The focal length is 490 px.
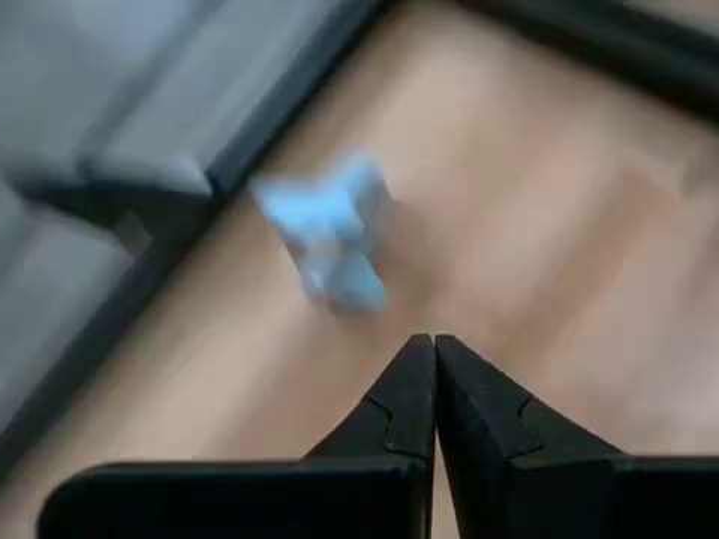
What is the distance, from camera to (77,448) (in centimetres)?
22.6

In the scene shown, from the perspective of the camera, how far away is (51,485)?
225 millimetres

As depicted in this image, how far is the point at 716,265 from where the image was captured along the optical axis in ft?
0.503

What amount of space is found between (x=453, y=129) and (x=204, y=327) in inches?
5.38

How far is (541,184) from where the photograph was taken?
181 millimetres

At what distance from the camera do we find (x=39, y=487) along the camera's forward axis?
0.743 ft

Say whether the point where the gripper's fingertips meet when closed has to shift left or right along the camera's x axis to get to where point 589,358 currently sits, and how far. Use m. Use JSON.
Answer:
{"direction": "right", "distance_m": 0.060}

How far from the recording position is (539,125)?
0.187 m

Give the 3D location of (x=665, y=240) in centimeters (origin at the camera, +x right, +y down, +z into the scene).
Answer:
(10.6, -1.0, 16.1)

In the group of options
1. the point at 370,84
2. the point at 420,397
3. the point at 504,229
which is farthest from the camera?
the point at 370,84

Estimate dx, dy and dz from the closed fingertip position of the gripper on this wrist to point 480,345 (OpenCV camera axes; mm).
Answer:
(26, 9, 66)

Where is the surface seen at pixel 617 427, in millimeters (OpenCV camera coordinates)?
(84, 51, 152)

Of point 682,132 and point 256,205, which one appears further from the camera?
point 256,205

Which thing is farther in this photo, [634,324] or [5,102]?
[5,102]

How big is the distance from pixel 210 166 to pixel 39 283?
158.7 centimetres

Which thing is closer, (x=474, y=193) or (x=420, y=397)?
(x=420, y=397)

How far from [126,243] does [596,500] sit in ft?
0.730

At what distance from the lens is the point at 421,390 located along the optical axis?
0.077 metres

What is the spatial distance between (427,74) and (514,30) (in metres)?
0.040

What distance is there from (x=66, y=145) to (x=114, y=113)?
0.198 metres

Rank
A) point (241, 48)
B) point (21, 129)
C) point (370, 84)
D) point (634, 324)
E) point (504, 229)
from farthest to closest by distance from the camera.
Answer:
1. point (21, 129)
2. point (241, 48)
3. point (370, 84)
4. point (504, 229)
5. point (634, 324)

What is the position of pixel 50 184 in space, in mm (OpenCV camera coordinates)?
(-125, -34, 207)

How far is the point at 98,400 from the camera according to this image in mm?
228

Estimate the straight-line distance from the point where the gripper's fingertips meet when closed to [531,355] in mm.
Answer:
73

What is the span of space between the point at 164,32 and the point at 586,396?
1.800 metres

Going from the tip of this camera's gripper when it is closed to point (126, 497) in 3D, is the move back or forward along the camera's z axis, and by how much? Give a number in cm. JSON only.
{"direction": "back", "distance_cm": 7.1}

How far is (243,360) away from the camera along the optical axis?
0.208 metres
